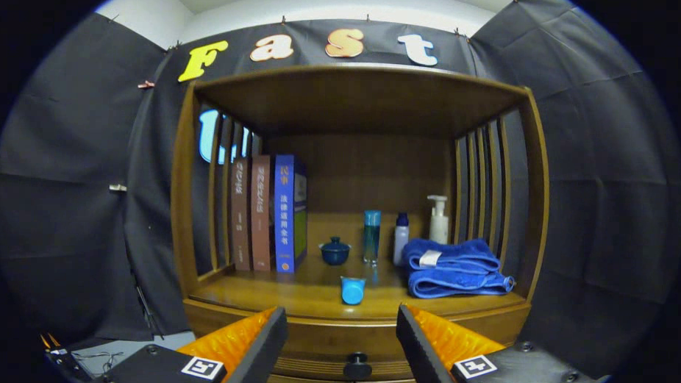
- Point (x=363, y=301) vs point (x=284, y=277): is the first one farther from the camera? Answer yes or no.
- No.
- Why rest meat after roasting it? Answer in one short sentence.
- Resting helps the meat keep its juices when it is cut.
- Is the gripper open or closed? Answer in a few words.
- It is open.
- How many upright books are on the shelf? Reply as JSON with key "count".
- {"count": 3}
- How far is the spot @ (x=307, y=299) from where the picture was taken?
- 33 centimeters.
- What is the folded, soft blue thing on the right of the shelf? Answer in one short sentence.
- It looks like a folded blue towel.
- Depth-wise, the small blue cup @ (x=352, y=291) or point (x=346, y=130): which comes first?
- The small blue cup @ (x=352, y=291).
- Could you estimate how far the wooden cabinet @ (x=535, y=182) is from the camera?
- 27 centimeters.
